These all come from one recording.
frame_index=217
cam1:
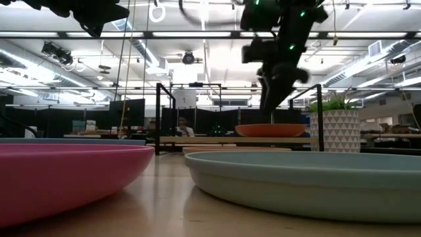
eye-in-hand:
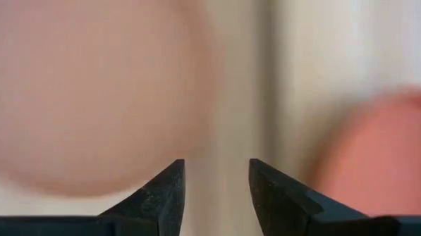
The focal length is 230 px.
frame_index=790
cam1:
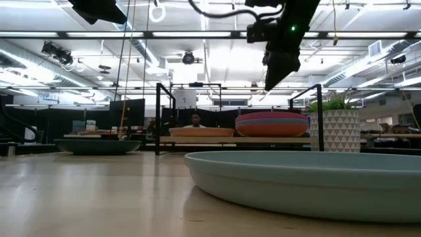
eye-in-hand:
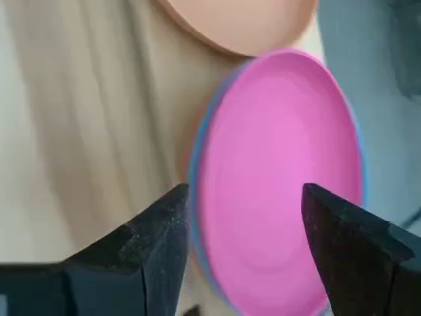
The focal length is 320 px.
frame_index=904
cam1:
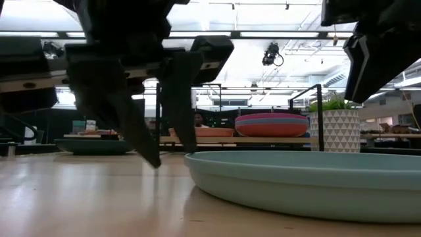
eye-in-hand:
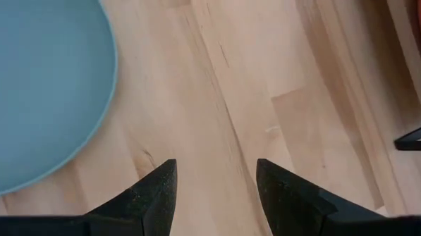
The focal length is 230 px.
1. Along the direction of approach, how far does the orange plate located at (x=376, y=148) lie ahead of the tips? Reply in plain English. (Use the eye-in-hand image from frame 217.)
Looks like 9.4 cm.
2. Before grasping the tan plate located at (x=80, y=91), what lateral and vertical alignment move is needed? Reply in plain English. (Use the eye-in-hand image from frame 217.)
10.0 cm to the left and 2.1 cm up should do it.
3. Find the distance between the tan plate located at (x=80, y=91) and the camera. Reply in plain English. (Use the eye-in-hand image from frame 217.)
It's roughly 17.1 cm from the lens.
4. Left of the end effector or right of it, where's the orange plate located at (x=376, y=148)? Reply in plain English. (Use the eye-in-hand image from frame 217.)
Right for the orange plate located at (x=376, y=148).
